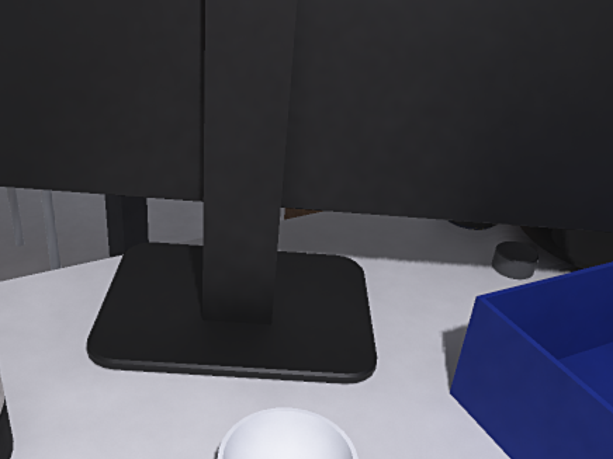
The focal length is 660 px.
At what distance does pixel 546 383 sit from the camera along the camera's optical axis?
40.0 cm

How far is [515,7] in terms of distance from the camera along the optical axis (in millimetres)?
435

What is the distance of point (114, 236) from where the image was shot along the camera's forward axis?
1921 millimetres

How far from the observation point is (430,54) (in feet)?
1.474

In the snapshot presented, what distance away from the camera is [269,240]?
1.602 feet

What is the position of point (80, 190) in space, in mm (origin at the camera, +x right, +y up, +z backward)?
(-168, 29, -496)

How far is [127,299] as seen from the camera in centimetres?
53.8

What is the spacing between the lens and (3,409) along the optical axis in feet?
1.277

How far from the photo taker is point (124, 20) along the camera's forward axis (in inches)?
17.17
